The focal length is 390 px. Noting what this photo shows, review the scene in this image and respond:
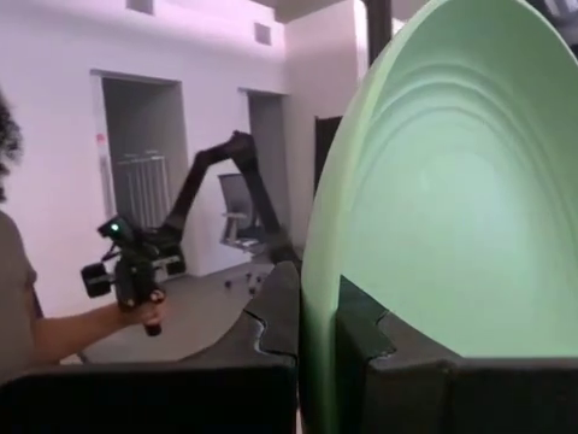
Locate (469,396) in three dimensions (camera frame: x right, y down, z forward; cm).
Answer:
(1.6, 1.6, 3.6)

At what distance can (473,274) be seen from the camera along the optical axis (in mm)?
163

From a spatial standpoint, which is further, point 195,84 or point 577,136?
point 195,84

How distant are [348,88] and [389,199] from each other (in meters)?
4.632

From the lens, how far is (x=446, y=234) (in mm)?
156

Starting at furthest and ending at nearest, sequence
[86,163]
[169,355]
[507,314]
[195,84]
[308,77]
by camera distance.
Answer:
[308,77] > [195,84] > [86,163] > [169,355] > [507,314]

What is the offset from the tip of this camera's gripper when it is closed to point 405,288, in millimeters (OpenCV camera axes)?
(34, 9, 34)

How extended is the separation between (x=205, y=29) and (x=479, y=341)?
4365mm

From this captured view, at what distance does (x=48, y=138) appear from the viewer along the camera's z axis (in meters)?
2.902

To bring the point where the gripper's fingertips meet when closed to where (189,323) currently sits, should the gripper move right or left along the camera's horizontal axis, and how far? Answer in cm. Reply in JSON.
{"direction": "left", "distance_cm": 73.1}

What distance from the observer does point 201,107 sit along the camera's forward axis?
3947 mm

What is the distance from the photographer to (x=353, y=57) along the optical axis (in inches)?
173.42

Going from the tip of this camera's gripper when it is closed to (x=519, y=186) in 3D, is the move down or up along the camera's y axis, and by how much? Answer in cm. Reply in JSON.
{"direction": "up", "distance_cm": 3.1}

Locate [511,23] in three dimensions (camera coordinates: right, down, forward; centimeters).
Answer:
(8.7, -7.5, 15.2)

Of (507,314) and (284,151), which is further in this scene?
(284,151)

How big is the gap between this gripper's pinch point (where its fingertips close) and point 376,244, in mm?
36

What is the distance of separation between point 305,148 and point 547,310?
4726 mm

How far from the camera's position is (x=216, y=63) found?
13.349 feet

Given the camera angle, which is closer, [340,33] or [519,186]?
[519,186]

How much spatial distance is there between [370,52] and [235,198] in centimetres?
298.0

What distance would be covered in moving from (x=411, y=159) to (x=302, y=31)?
5022 millimetres

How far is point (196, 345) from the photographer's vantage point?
2.514 meters

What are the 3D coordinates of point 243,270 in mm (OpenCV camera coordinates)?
(-469, 551, 4034)

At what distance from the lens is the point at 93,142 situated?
316.3 centimetres

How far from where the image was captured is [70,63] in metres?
2.996

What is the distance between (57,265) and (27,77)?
1.413 meters

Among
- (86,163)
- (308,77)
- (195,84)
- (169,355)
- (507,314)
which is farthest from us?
(308,77)
